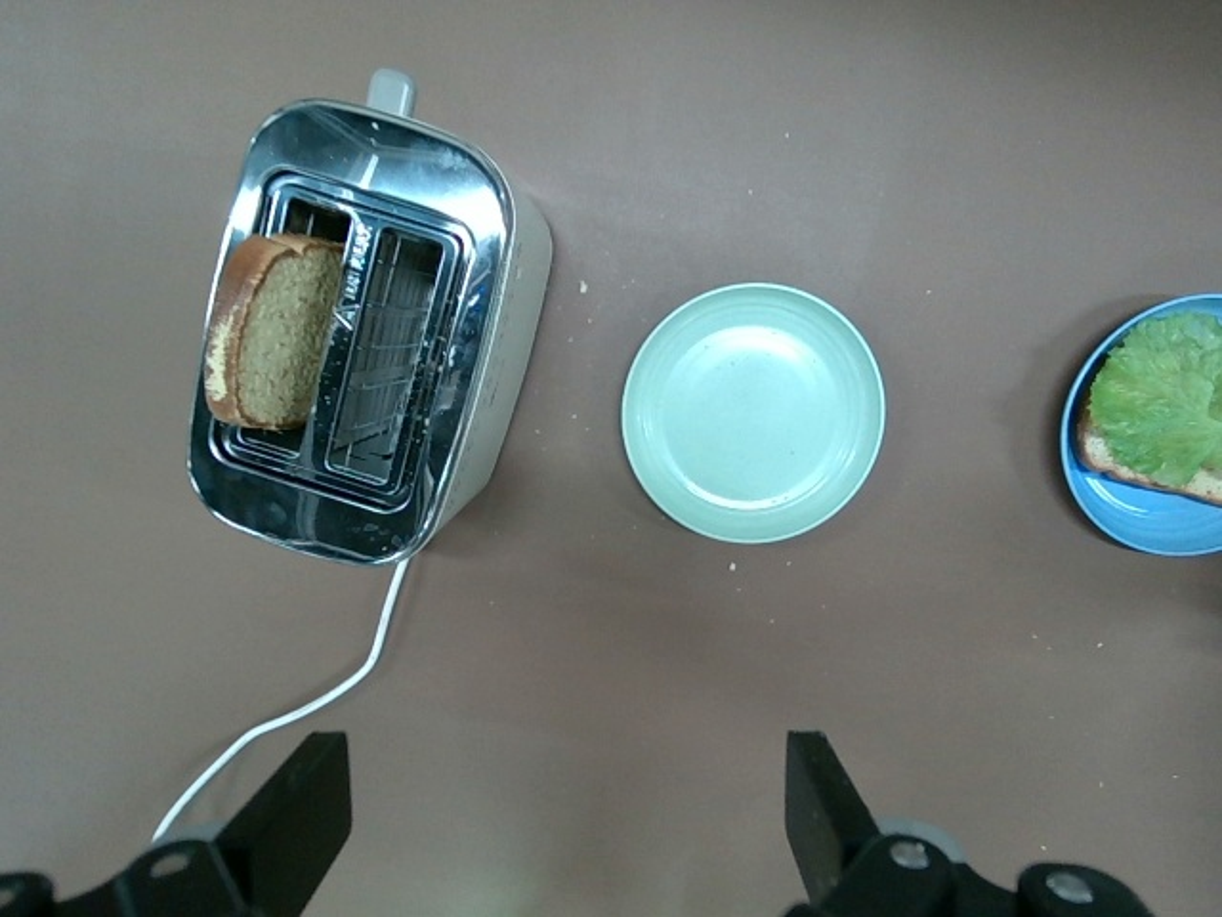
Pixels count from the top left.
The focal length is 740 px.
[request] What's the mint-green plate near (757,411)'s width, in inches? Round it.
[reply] Approx. 8 inches.
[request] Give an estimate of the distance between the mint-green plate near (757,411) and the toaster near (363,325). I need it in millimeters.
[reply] Approx. 304 millimeters.
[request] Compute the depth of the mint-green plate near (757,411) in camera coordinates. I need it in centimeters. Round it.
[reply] Approx. 58 centimeters.
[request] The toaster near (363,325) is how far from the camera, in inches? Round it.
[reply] Approx. 16 inches.
